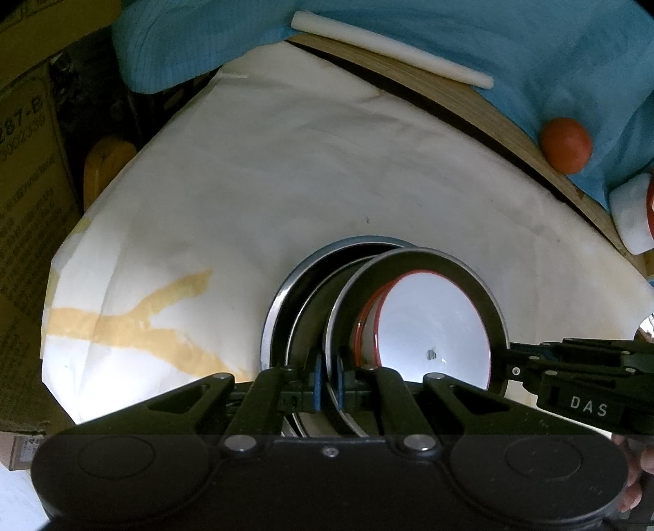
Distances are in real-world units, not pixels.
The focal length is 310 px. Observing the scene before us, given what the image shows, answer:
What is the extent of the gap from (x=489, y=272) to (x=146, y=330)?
324 millimetres

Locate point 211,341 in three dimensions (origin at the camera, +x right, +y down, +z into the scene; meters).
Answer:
(-0.089, 0.044, 0.213)

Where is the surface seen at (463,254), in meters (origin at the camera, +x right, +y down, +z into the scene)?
(0.134, -0.028, 0.294)

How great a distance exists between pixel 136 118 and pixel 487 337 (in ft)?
1.11

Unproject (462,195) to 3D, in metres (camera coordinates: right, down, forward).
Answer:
(0.146, -0.096, 0.313)

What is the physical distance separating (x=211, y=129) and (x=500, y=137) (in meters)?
0.30

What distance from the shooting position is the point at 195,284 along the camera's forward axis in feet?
0.72

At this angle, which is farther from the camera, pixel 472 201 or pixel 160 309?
pixel 472 201

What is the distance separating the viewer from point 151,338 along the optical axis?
0.656 feet

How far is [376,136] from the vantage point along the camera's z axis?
303 millimetres

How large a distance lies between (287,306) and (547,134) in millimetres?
348

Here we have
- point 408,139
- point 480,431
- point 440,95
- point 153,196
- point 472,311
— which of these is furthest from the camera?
point 408,139

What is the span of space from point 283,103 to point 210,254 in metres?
0.18

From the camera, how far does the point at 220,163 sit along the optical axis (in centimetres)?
25.1

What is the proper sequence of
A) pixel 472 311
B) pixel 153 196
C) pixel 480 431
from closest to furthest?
pixel 480 431 → pixel 472 311 → pixel 153 196

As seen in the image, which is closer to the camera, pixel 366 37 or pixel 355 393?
pixel 355 393

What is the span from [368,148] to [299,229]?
121 mm

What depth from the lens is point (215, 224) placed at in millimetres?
237

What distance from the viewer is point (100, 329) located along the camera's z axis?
0.19m

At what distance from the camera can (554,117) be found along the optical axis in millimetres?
263

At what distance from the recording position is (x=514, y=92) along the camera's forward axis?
277 millimetres

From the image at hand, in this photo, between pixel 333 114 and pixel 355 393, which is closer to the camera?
pixel 355 393

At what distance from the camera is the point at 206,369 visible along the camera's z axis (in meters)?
0.21
